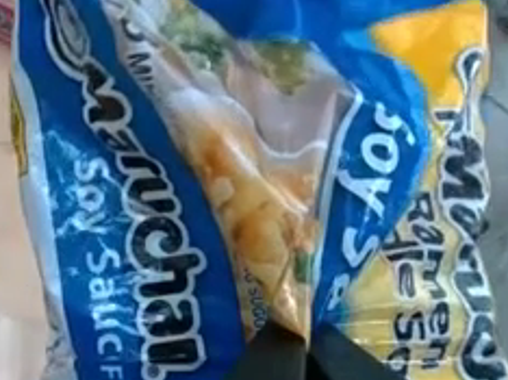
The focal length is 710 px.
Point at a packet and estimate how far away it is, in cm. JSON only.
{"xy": [248, 120], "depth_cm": 11.1}
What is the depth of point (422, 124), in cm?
12.1
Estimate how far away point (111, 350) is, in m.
0.111
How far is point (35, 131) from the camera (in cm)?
11.6
